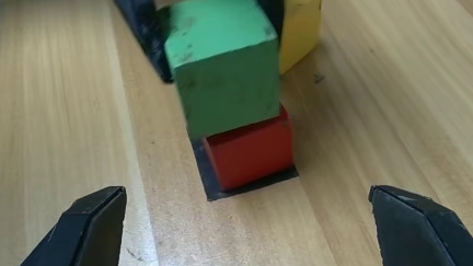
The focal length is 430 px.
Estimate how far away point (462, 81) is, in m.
0.236
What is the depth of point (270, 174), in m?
0.225
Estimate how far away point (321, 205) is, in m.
0.211
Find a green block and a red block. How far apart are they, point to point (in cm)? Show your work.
Green block: pixel (222, 48), depth ~ 15.8 cm
Red block: pixel (249, 152), depth ~ 20.8 cm
Gap in the image plane ~ 3.8 cm
Depth gap = 20.8 - 15.8 = 5.0 cm
Total distance = sqrt(gap in the image plane**2 + depth gap**2) = sqrt(3.8**2 + 5.0**2) = 6.3 cm
